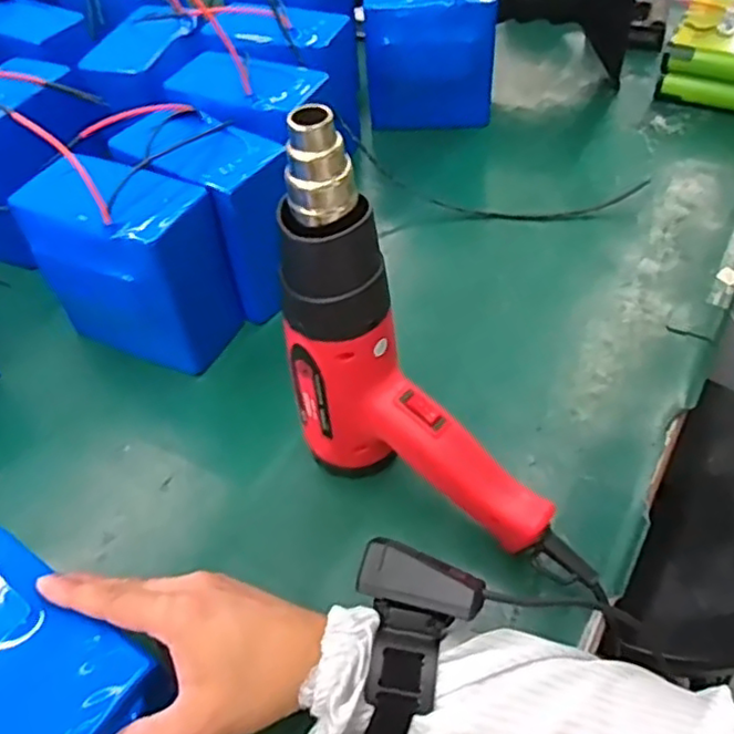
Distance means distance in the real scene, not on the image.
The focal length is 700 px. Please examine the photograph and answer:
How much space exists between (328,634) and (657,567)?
35.4 centimetres

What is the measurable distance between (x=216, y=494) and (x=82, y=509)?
98mm

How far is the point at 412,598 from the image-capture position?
39.4cm

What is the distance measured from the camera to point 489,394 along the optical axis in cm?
56.2

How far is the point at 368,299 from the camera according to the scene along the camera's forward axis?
40.6cm

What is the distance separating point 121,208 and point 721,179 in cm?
59.0

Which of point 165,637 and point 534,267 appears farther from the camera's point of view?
point 534,267

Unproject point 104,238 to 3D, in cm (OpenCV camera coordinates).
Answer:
(-18.8, -9.3, 50.4)

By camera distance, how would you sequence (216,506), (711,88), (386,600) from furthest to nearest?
(711,88), (216,506), (386,600)

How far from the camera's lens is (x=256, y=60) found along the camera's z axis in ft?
2.118

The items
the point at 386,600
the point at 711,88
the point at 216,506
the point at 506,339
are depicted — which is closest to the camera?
the point at 386,600

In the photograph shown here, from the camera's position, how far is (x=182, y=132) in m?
0.583

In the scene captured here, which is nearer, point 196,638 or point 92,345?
point 196,638

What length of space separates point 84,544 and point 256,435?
14.2 centimetres

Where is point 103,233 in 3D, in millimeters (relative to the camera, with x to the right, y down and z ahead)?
(-188, -96, 501)

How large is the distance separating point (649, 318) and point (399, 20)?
0.401 metres

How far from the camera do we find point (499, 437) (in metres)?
0.538

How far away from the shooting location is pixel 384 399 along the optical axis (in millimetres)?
449

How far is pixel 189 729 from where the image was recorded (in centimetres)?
35.7

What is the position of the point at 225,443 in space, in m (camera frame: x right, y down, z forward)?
(-0.111, 0.059, 0.552)

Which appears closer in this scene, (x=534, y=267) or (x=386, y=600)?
(x=386, y=600)

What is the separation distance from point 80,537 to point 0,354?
21.2cm

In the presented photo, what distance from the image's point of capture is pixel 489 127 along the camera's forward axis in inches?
32.12
